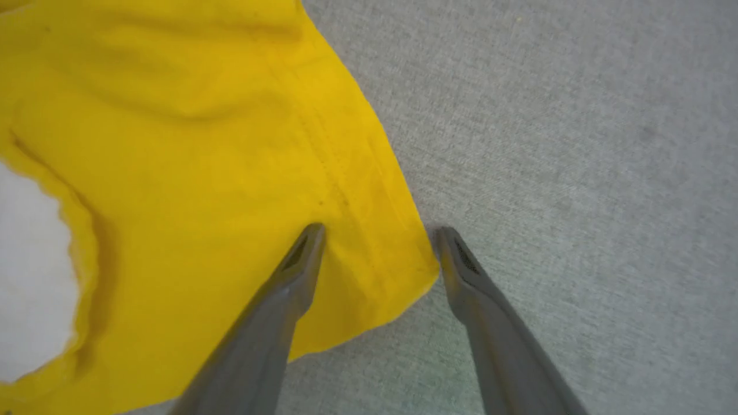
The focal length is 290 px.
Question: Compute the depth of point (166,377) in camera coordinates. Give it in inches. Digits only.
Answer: 3.8

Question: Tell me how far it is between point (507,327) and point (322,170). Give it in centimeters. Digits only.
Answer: 7.0

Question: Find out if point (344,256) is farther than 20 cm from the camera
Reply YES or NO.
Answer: NO

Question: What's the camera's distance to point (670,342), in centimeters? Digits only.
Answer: 10.5

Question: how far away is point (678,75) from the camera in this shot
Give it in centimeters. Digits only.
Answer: 11.3

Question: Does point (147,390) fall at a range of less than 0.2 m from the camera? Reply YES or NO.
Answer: YES

